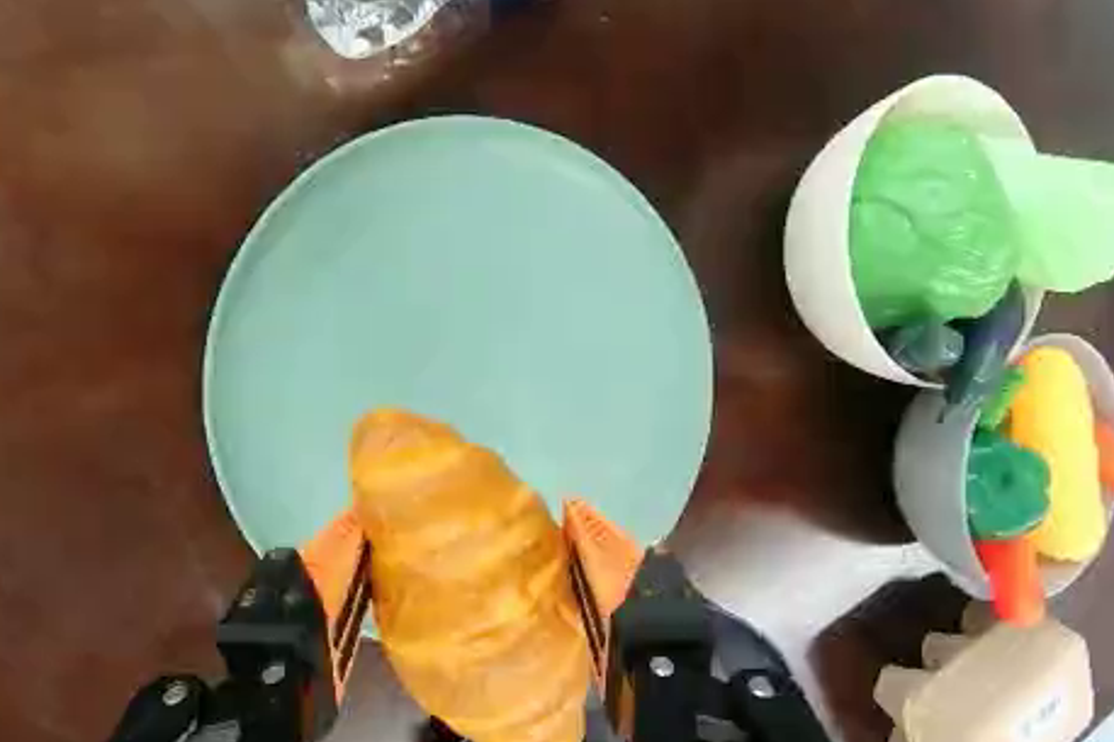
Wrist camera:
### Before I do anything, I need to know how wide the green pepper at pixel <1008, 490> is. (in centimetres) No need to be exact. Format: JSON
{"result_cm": 5}

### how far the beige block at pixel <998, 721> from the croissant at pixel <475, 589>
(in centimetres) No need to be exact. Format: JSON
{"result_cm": 40}

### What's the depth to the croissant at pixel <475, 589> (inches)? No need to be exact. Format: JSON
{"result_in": 6}

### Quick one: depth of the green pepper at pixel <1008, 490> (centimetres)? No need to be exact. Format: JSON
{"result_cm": 33}

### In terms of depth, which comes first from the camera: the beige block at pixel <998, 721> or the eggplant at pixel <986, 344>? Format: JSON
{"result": "eggplant"}

